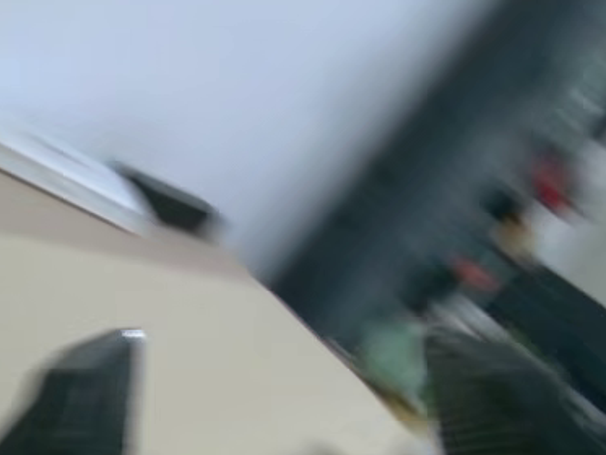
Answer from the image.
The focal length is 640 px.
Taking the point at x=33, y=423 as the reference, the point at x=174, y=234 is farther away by twenty-nine inches.
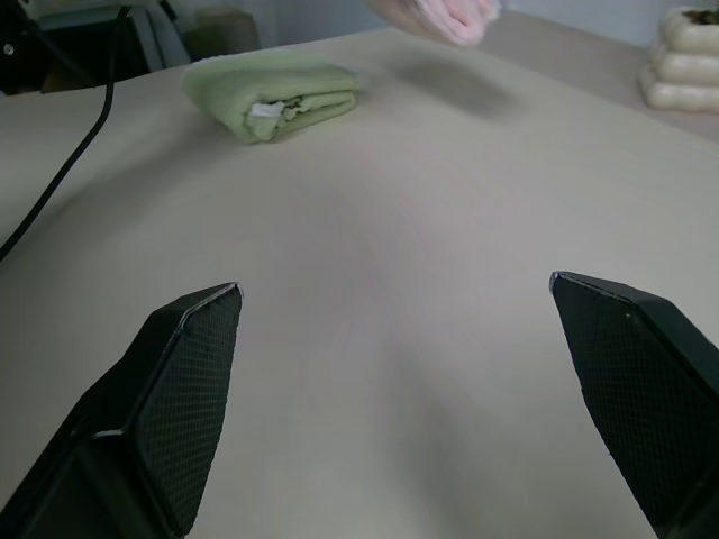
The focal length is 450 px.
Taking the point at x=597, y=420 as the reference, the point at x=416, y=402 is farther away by five inches.
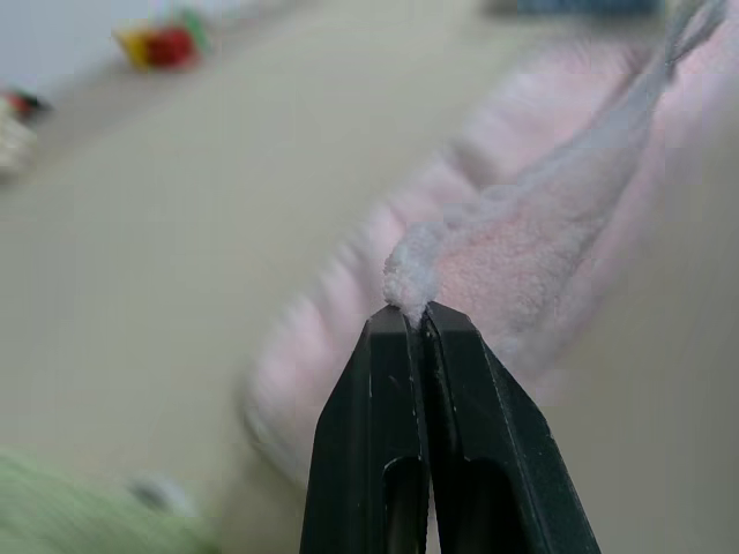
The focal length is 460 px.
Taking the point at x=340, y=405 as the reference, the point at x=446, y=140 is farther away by ten inches.
